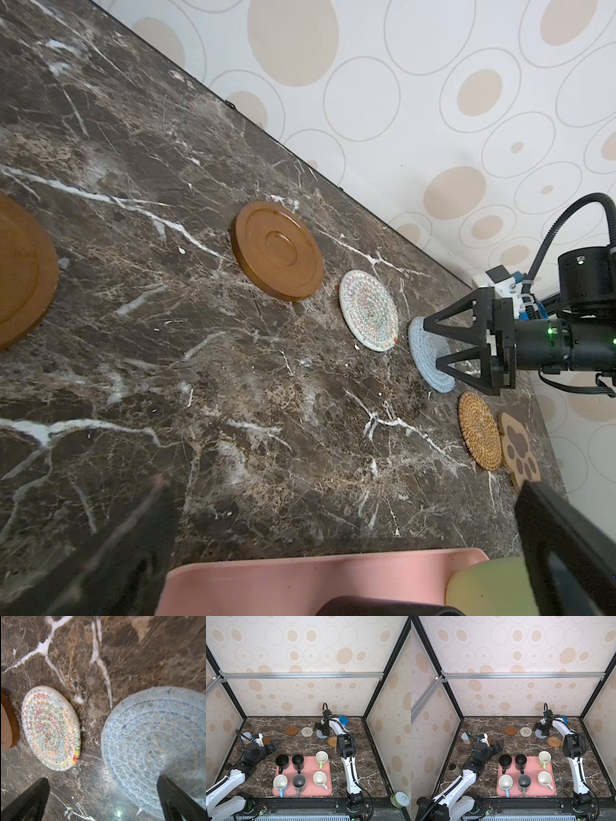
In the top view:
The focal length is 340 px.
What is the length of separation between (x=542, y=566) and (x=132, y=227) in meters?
0.313

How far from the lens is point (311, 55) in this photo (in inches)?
16.74

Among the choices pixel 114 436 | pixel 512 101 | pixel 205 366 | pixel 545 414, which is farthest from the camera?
pixel 545 414

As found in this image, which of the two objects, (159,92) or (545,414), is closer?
(159,92)

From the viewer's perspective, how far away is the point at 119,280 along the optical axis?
26.9 cm

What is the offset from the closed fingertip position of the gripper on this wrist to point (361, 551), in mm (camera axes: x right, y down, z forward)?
(37, 146, 201)

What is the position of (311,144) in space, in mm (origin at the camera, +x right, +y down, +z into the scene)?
(7, -225, 515)

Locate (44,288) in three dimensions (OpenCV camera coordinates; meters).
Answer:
(-0.158, -0.011, 0.230)

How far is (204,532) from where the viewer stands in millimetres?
234

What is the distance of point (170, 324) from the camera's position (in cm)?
27.8

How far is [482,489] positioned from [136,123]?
557 millimetres

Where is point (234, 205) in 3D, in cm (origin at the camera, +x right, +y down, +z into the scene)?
(-7.4, -10.0, 37.2)

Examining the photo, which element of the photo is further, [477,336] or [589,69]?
[589,69]

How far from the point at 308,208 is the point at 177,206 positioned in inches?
6.95

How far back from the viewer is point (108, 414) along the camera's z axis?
0.231m

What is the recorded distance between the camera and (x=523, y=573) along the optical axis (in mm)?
278

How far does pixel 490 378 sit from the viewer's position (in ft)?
1.383

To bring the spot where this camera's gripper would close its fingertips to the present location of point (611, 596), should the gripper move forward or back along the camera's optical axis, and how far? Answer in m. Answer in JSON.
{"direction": "back", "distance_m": 0.037}

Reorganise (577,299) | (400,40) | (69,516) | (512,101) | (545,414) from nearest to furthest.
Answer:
(69,516), (577,299), (400,40), (512,101), (545,414)

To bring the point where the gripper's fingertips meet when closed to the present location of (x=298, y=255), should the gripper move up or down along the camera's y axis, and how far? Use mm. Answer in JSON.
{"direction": "up", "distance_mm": 106}

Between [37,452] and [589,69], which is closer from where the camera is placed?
[37,452]

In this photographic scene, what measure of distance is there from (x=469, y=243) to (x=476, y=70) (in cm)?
30.8

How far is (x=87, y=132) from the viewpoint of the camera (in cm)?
30.4

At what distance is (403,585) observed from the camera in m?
0.301

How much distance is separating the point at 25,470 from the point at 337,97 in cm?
47.0

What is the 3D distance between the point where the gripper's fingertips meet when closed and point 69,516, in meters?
0.182
